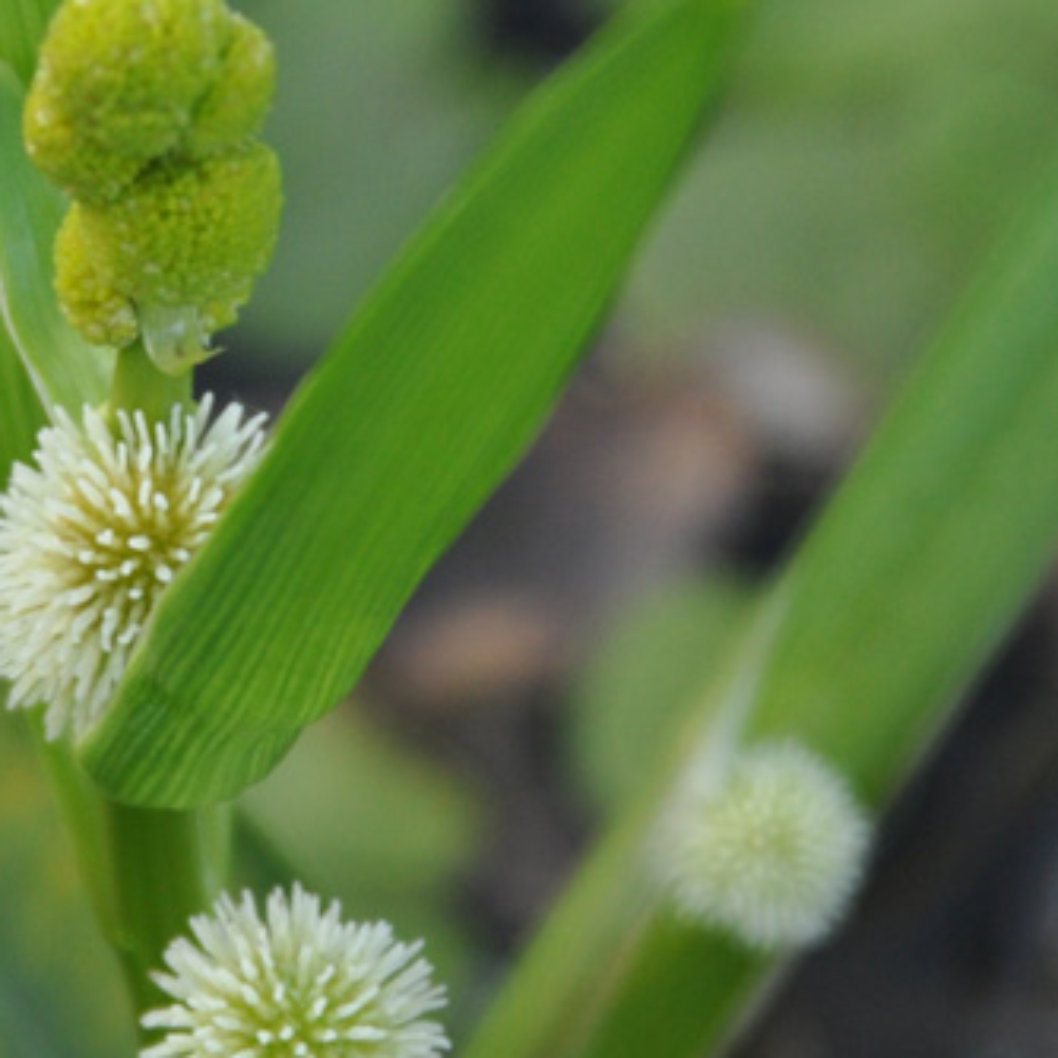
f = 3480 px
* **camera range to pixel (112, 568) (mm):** 201
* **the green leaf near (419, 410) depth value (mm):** 188
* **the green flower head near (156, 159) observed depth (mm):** 188
